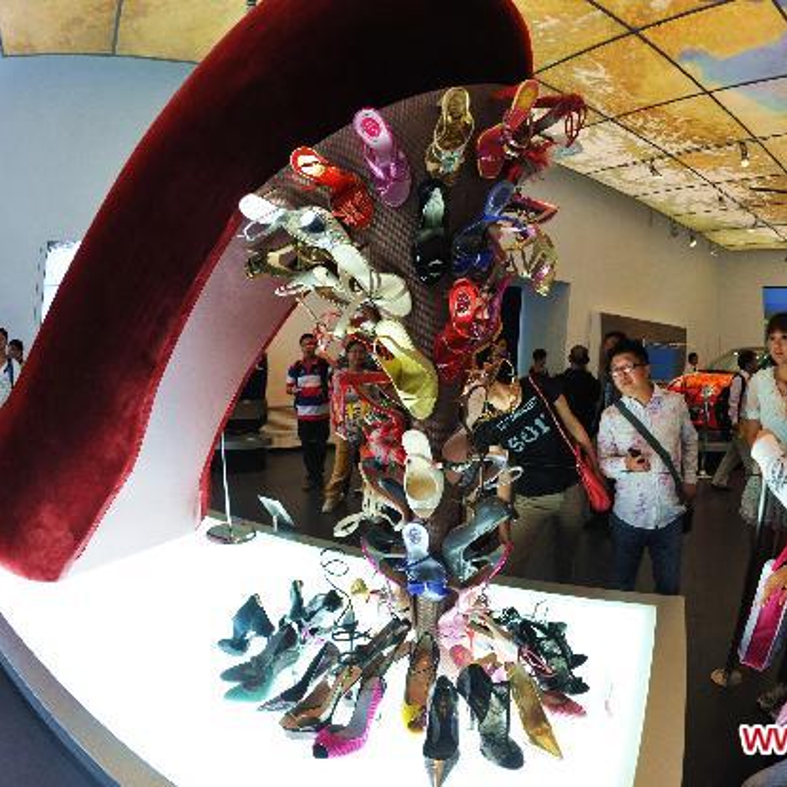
the pink shoe located at x=384, y=158 end-to-end length - 22 centimetres
the pink shoe located at x=384, y=158 width estimate - 8 centimetres
